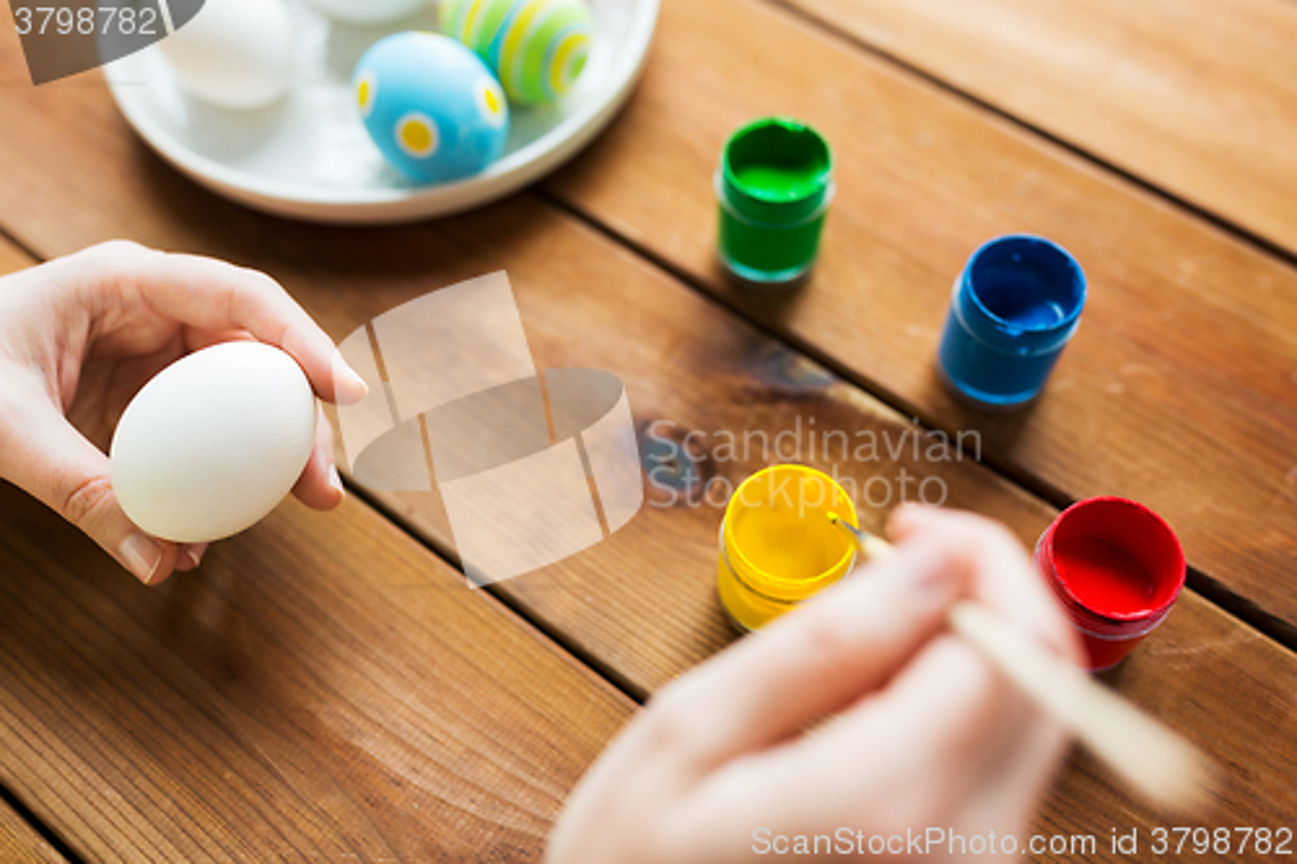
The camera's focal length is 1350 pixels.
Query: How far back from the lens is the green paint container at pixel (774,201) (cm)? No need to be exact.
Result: About 35 centimetres from the camera.
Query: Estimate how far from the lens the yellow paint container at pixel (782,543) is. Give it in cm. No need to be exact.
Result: Roughly 32 centimetres.
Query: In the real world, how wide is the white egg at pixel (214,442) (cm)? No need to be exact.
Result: Approximately 5 centimetres.
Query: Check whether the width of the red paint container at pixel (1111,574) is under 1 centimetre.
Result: no
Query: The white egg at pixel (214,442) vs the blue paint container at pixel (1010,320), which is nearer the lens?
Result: The nearer one is the white egg.
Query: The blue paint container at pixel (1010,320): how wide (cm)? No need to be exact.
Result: Maybe 3 centimetres.
